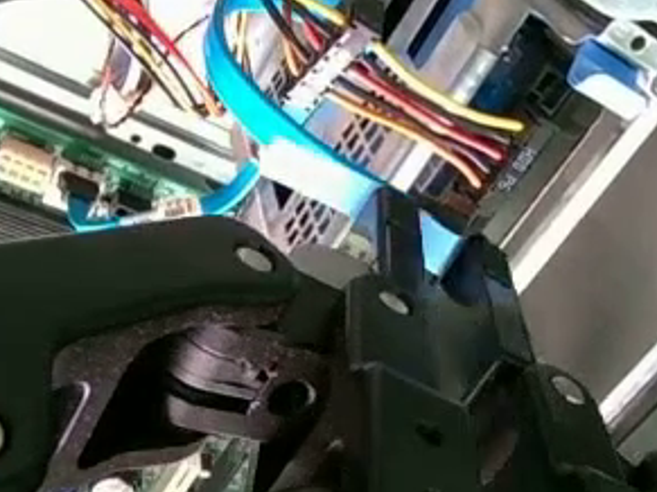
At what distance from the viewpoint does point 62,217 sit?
13.29 inches

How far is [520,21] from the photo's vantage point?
0.630 feet

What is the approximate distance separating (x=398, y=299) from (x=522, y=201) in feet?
0.299

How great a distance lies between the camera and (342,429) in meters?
0.098

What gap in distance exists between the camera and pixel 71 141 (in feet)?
1.070

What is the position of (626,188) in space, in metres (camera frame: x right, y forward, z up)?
(0.095, 0.283, 0.018)

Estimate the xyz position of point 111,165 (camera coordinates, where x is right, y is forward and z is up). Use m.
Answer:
(-0.079, 0.333, 0.029)

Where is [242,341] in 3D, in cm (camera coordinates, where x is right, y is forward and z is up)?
(-1.0, 10.7, -1.2)

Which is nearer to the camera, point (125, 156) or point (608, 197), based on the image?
point (608, 197)

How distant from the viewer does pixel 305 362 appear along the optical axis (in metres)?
0.112

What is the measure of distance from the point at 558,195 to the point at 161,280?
0.442 feet

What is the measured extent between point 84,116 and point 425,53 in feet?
0.506

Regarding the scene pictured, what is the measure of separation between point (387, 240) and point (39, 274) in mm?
63

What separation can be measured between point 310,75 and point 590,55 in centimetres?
5.9

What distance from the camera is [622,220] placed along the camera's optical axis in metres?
0.278

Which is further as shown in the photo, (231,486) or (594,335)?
(231,486)

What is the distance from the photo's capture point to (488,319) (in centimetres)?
14.2

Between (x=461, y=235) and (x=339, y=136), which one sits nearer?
(x=461, y=235)

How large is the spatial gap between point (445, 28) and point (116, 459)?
149 millimetres

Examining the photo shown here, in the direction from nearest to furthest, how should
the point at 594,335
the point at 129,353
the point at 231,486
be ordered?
the point at 129,353, the point at 594,335, the point at 231,486

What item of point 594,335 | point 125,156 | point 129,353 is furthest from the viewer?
point 125,156

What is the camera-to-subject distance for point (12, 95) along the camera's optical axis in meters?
0.320

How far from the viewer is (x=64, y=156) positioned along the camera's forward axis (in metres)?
0.327
